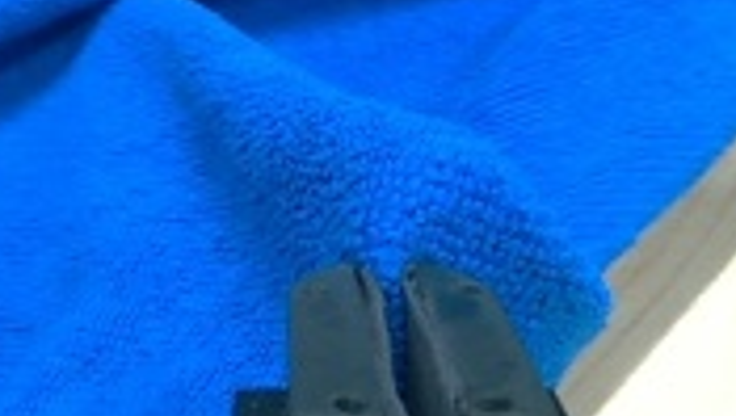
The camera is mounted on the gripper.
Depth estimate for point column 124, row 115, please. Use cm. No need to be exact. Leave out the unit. 17
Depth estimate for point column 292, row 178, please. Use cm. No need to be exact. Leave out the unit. 13
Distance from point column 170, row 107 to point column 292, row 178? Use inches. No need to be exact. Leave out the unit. 2
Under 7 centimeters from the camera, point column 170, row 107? No
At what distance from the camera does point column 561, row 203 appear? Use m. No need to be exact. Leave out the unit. 0.14
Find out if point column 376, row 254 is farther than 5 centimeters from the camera Yes
